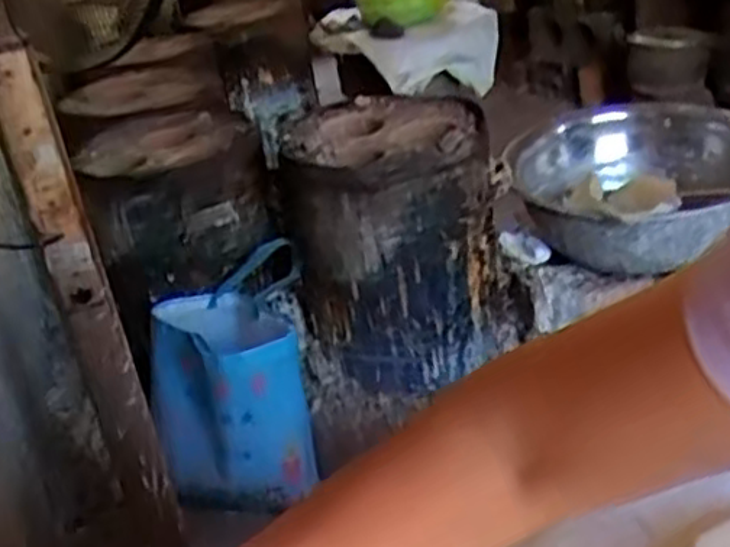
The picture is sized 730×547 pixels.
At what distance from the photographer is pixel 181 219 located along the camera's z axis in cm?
156.5

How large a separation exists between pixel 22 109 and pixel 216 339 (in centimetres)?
67.8

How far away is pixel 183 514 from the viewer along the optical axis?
1578 mm

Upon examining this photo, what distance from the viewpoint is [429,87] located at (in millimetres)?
2824

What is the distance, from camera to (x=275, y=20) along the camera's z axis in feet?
8.937

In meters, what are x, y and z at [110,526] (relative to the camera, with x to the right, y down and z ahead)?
(-0.468, 0.465, 1.660)

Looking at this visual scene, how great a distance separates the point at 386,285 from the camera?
1.558 m

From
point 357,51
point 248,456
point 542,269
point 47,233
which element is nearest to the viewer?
point 47,233

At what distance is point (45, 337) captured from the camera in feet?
6.052

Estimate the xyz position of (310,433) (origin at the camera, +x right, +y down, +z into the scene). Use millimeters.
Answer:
(-96, 282, 1582)

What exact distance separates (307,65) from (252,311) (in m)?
1.330

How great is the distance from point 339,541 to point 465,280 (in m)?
1.185

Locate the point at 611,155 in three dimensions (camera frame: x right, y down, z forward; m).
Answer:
(0.556, -0.266, 2.010)

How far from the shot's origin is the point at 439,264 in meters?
1.572

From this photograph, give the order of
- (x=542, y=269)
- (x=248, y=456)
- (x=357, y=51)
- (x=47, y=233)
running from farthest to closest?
(x=357, y=51), (x=542, y=269), (x=248, y=456), (x=47, y=233)

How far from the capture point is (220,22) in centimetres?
242.5

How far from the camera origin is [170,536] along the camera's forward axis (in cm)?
169.7

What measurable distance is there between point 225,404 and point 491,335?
0.547 meters

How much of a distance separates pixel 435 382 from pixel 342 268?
0.297 metres

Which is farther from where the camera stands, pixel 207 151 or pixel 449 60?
pixel 449 60

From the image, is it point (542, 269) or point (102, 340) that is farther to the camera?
point (542, 269)

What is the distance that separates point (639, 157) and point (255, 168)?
2.898ft

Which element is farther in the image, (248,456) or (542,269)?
(542,269)
